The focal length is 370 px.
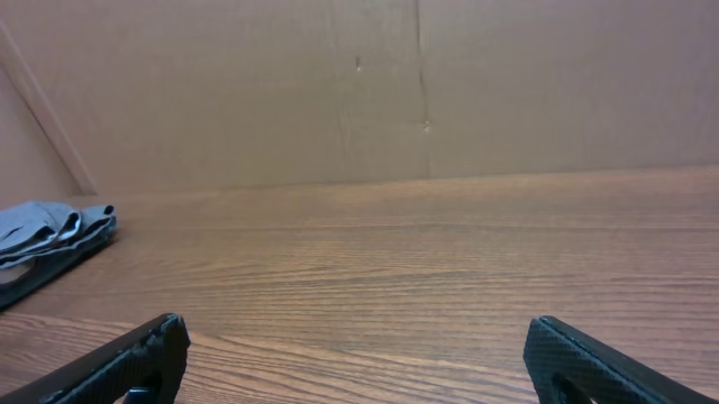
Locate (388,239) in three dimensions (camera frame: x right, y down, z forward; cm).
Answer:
(4.3, 5.2, 48.5)

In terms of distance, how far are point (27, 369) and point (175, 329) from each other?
1.447 ft

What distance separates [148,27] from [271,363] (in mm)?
637

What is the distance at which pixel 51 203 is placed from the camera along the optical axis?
64.5 cm

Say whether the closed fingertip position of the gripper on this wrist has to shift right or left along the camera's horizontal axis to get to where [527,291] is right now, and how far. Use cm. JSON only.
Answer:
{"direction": "right", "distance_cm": 16.7}

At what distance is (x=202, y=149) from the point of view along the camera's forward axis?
2.446ft

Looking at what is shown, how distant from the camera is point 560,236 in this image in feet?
1.387

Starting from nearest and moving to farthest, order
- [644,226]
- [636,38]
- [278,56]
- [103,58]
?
[644,226] → [636,38] → [278,56] → [103,58]

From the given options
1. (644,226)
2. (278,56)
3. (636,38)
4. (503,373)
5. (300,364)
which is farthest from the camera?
(278,56)

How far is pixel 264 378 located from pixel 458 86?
1.558 feet

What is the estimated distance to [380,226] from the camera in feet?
1.704

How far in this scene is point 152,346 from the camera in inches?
3.13

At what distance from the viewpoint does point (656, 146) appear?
0.521 m

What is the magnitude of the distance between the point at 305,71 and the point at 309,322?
42.3 cm

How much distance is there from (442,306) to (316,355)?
12.8 cm

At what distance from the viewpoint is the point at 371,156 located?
652 mm

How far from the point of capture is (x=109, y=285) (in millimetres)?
503

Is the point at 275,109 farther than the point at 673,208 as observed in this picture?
Yes

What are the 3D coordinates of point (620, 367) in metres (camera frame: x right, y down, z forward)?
(0.047, 0.030, 0.064)

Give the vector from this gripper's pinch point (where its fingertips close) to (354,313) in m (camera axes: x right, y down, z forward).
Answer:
(-0.001, 0.080, 0.275)

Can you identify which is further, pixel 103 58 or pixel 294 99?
pixel 103 58

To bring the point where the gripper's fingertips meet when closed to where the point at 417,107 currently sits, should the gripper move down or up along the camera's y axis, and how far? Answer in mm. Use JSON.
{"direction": "up", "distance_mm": 187}

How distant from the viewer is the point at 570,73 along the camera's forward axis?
0.511 metres

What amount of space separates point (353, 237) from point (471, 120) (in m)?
0.268

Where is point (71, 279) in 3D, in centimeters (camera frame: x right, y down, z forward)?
(-42.4, 11.8, 53.7)

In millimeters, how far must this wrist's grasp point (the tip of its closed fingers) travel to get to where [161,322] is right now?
47

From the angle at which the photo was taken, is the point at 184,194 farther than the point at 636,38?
Yes
